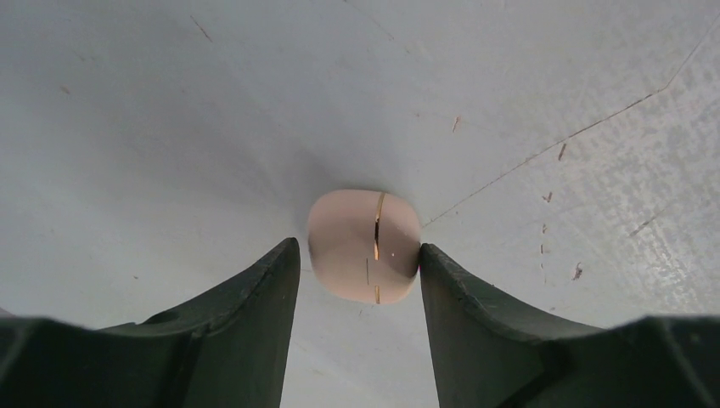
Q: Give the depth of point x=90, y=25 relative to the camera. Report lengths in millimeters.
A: 125 mm.
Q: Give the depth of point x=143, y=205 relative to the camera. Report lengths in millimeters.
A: 177 mm.
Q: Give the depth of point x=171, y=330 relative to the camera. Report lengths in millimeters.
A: 61 mm.
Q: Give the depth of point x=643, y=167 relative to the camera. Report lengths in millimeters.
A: 123 mm.
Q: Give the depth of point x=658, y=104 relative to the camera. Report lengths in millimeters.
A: 110 mm.
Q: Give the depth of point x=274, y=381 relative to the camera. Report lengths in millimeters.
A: 115 mm.
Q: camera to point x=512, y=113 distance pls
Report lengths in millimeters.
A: 120 mm.
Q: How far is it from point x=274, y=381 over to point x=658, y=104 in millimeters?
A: 146 mm.
